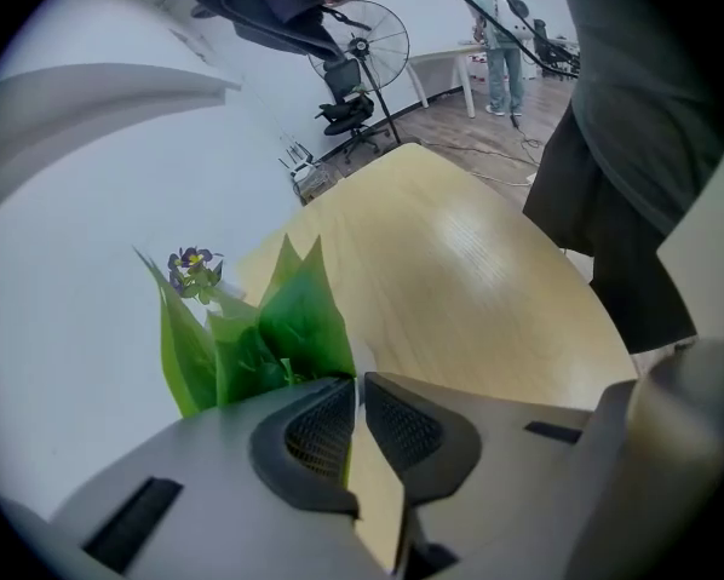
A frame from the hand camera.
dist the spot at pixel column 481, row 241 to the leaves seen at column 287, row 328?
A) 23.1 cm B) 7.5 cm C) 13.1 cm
A
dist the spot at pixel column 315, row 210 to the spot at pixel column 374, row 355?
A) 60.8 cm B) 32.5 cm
B
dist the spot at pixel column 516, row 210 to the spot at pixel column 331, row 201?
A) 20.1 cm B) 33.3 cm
B
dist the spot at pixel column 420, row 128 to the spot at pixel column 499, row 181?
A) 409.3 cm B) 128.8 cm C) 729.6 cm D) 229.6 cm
B
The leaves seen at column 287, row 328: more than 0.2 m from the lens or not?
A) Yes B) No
B
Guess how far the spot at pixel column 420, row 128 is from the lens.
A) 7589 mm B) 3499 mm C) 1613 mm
C
